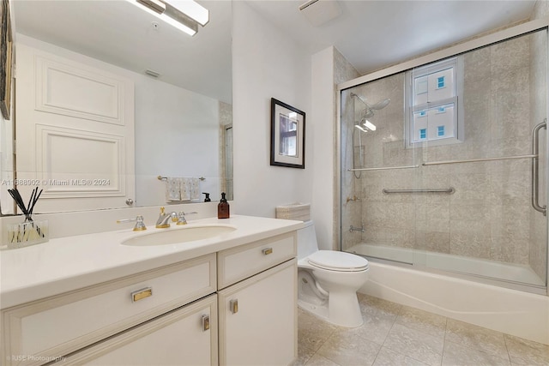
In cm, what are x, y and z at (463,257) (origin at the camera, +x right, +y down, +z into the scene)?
(179, 71, 213)

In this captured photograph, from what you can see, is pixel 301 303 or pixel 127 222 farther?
pixel 301 303

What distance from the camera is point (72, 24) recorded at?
3.13ft

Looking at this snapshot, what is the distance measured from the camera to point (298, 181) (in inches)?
86.0

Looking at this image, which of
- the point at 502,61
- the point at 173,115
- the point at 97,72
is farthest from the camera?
the point at 502,61

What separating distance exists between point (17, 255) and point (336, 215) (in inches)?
85.2

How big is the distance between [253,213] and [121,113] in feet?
3.35

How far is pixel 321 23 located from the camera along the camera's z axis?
1876 mm

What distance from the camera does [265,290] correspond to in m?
1.00

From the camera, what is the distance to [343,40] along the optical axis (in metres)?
2.14

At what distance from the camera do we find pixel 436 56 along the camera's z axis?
1.88 metres

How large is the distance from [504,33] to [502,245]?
171cm

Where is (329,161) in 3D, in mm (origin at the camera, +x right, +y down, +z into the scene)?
(563, -218, 2289)

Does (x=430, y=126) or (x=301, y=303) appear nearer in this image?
(x=301, y=303)

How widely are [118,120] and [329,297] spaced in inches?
67.9

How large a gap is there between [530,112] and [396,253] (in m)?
1.58

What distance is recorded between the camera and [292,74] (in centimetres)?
211

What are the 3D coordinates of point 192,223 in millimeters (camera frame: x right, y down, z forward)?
(-447, 220, 1229)

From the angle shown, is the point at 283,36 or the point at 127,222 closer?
the point at 127,222

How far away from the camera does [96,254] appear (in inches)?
25.9

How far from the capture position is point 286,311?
1.12 meters

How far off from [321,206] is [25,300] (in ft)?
6.98

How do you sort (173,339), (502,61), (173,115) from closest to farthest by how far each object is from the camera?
(173,339), (173,115), (502,61)
